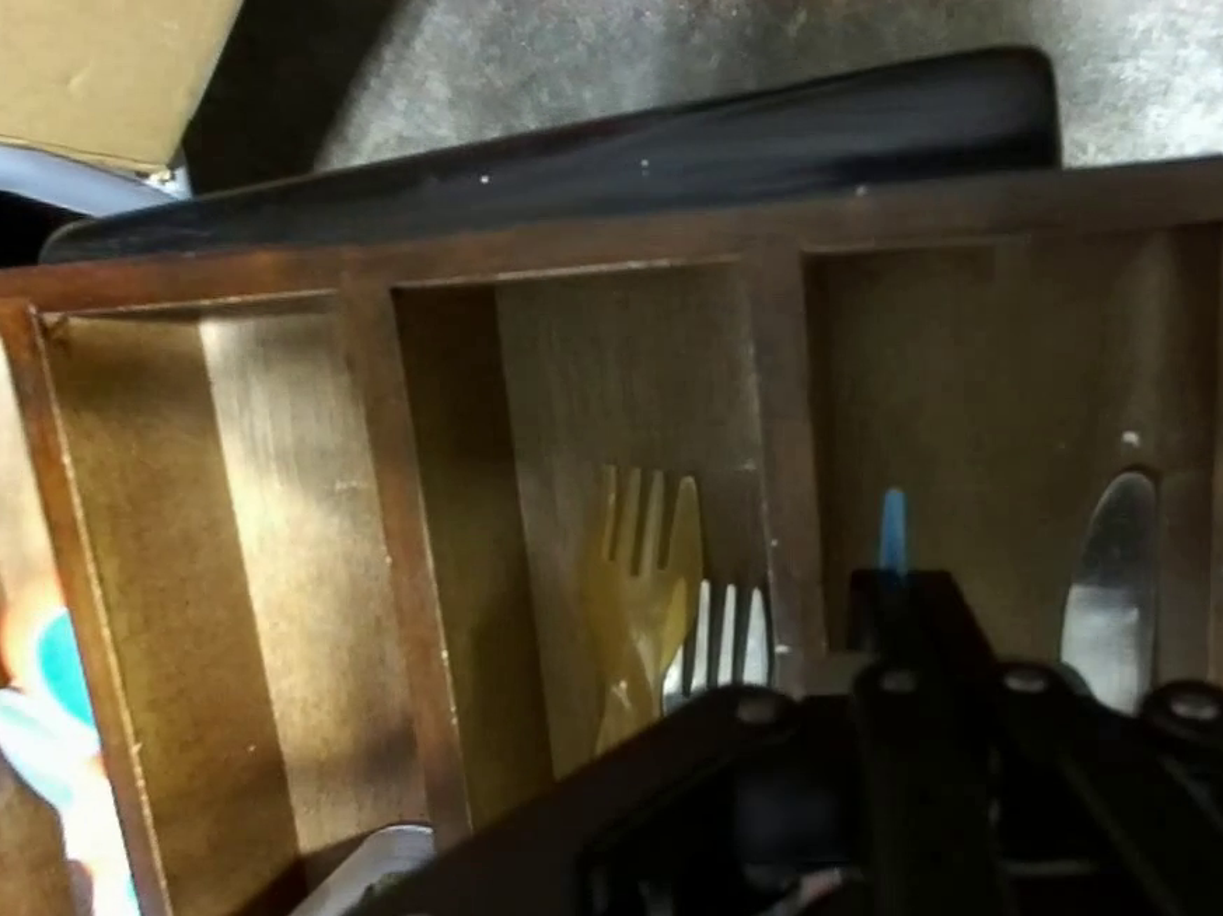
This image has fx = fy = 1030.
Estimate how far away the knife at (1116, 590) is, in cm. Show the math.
Real span ≈ 1.5 cm
Endpoints: (1070, 588), (1155, 592)
Span in the image = √((1155 − 1070)² + (592 − 588)²) = 85 px
Distance from the camera = focal length × real span / span in the image = 1030 × 1.5 / 85 = 18.2 cm
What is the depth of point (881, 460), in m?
0.201
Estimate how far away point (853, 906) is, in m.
0.092
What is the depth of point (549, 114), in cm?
91.6
